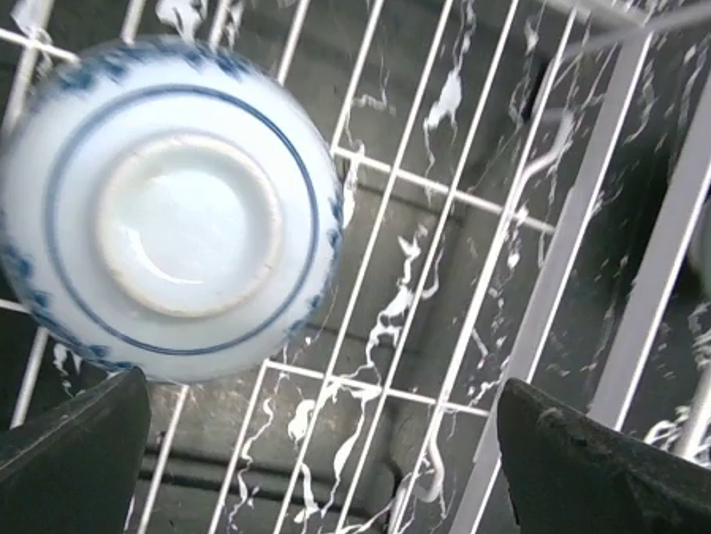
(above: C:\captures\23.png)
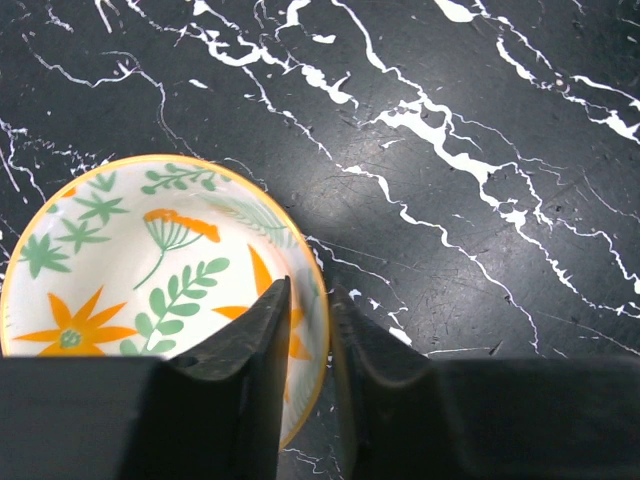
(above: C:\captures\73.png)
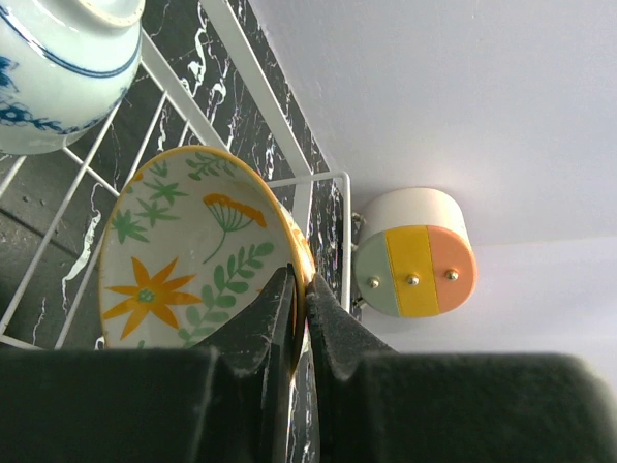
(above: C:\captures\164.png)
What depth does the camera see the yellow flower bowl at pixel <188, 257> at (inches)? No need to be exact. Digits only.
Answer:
8
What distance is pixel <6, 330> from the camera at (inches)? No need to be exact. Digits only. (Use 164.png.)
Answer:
8
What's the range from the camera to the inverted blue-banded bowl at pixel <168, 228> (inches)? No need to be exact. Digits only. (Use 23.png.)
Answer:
6
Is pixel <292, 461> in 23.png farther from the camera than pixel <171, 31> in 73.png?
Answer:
Yes.
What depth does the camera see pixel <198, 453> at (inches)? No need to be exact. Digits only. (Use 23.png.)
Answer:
11
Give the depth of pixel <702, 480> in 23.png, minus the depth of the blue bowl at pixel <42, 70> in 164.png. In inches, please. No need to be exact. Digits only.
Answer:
-2
